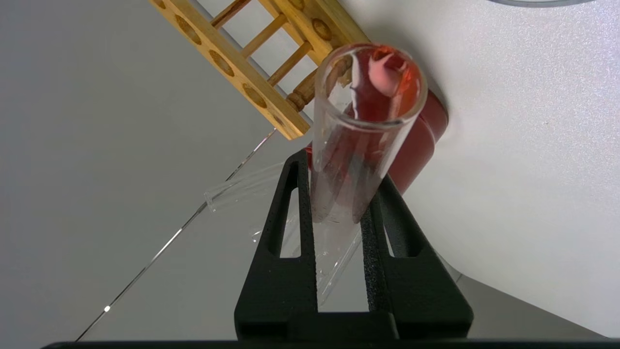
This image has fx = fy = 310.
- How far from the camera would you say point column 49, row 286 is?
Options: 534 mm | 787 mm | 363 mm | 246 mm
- 363 mm
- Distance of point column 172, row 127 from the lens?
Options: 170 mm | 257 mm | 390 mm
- 390 mm
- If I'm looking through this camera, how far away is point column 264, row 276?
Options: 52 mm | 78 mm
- 78 mm
